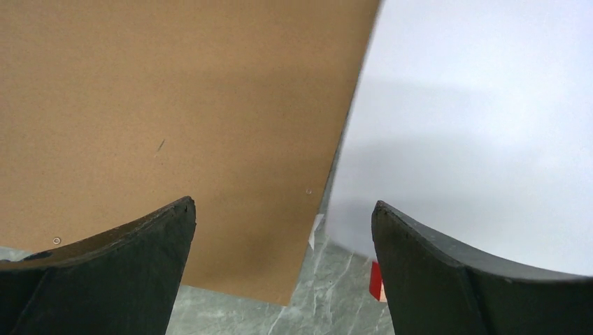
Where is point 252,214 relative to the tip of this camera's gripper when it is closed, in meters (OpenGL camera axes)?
(-0.030, -0.020, -0.100)

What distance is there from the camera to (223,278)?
245 millimetres

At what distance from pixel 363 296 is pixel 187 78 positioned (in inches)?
9.58

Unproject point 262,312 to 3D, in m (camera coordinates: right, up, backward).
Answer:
(-0.028, -0.122, -0.256)

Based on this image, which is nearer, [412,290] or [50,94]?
[412,290]

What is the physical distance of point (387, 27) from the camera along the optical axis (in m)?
0.270

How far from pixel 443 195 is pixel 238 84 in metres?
0.219

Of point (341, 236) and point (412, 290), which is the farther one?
point (341, 236)

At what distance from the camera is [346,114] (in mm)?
270

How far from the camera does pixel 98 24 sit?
220 mm

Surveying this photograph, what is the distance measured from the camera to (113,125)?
22.4cm

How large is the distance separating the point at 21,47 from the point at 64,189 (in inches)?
4.06

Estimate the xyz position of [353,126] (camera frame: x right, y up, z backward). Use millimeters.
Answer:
(52, 39, -272)

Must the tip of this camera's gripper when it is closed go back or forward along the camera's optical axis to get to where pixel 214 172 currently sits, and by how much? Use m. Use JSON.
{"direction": "forward", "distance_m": 0.093}

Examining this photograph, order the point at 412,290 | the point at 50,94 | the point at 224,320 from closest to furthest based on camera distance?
the point at 412,290 < the point at 50,94 < the point at 224,320

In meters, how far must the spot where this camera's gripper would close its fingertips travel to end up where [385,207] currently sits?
0.049

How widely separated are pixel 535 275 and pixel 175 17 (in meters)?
0.264

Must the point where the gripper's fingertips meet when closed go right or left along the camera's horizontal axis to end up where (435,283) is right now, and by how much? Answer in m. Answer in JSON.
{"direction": "right", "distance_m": 0.044}

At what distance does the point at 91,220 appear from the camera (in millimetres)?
223

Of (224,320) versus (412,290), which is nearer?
(412,290)

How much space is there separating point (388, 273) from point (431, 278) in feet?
0.131

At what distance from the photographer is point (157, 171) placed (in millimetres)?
232

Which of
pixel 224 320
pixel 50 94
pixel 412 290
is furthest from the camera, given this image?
pixel 224 320

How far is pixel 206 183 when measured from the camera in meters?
0.240

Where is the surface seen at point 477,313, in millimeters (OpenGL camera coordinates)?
(38, -30, -63)

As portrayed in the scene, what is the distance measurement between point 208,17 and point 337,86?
119mm

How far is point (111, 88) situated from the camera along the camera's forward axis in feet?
0.733
